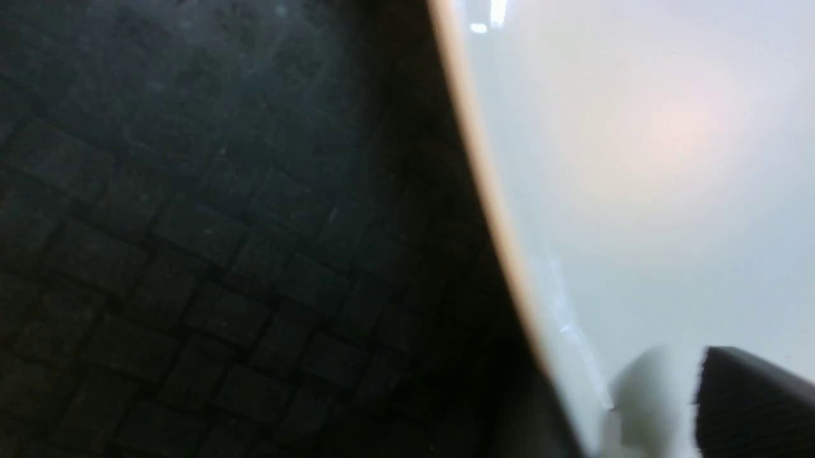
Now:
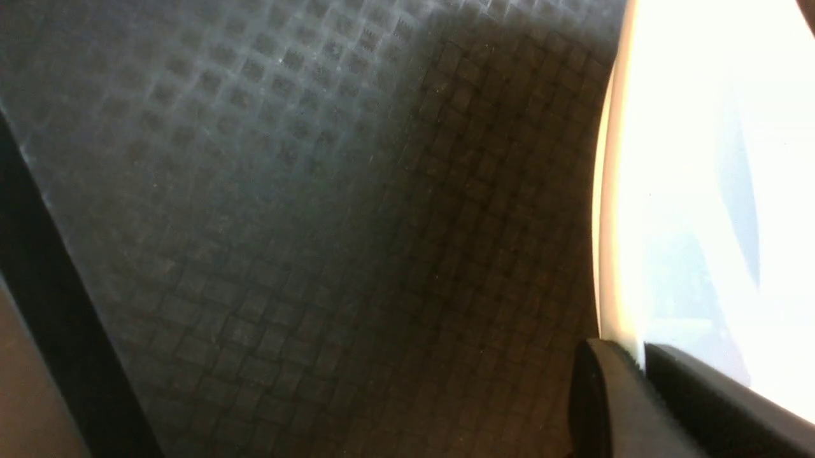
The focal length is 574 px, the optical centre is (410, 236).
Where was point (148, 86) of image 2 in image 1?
out of view
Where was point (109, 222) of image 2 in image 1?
out of view
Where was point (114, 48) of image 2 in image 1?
out of view
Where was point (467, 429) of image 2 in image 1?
out of view
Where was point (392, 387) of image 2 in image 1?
out of view
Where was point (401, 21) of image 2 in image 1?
out of view
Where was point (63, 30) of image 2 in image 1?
out of view
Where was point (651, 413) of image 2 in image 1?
on the gripper
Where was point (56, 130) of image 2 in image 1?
out of view
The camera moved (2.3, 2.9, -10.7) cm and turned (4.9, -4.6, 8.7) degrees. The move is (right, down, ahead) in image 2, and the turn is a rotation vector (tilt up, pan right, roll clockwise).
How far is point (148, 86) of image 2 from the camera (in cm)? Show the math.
In image 1: out of view, so can't triangulate
Estimated depth: about 18.2 cm
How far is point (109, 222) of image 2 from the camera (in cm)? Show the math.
In image 1: out of view, so can't triangulate
Estimated depth: about 17.8 cm
